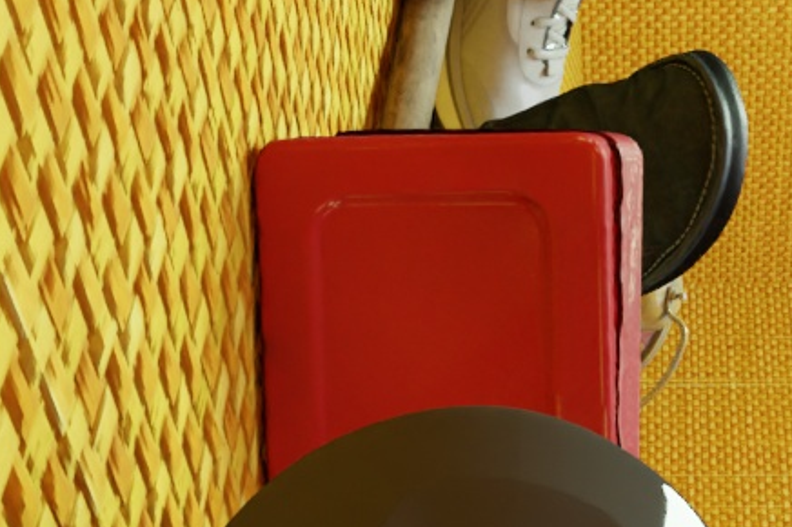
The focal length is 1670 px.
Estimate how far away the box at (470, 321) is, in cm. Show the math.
Edges: (258, 309), (640, 309)
Real span: about 13.8 cm
Span in pixels = 640 - 258 = 382 px
Depth = focal length * real span / span in pixels = 1670 * 13.8 / 382 = 60.3 cm
